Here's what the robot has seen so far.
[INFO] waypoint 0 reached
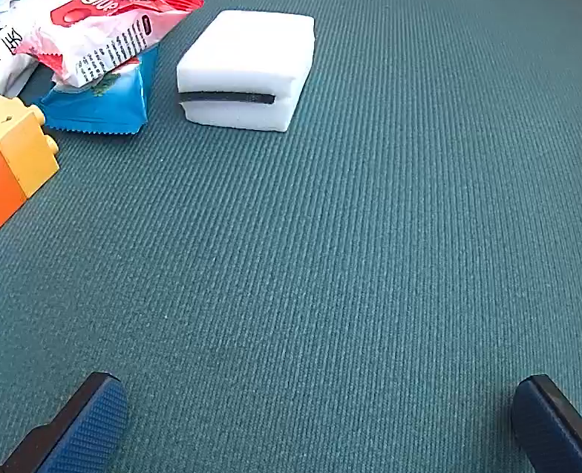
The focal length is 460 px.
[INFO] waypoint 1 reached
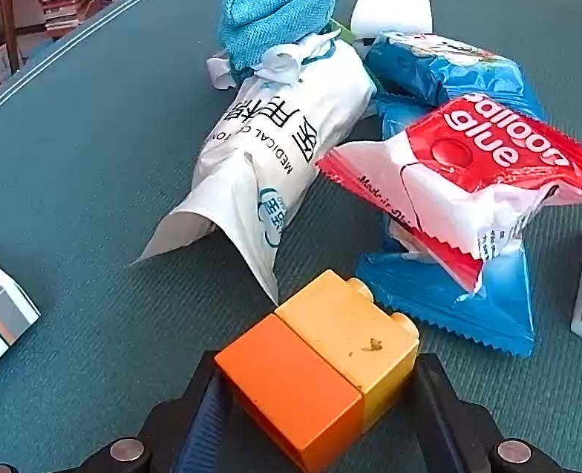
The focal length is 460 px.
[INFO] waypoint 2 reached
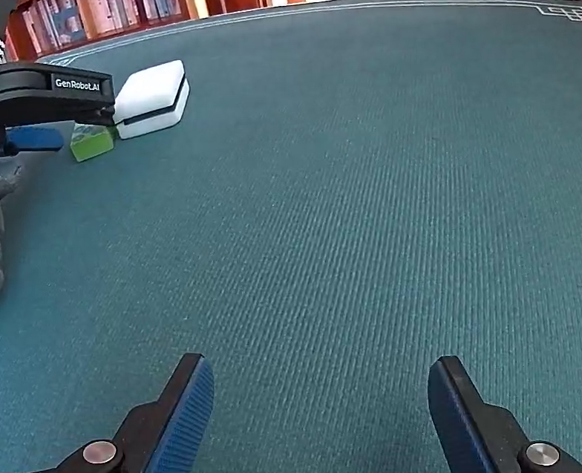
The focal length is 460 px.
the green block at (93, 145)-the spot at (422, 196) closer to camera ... the spot at (422, 196)
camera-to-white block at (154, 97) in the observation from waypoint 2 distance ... 0.29m
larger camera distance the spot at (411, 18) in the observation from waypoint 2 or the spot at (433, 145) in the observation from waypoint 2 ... the spot at (411, 18) in the observation from waypoint 2
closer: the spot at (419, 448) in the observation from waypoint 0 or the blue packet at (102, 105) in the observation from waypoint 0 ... the spot at (419, 448) in the observation from waypoint 0
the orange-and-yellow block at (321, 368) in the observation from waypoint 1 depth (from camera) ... 0.10m
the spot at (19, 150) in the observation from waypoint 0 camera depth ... 0.15m
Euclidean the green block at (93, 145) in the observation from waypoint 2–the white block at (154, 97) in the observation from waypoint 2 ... 0.05m
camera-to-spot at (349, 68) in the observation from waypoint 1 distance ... 0.18m
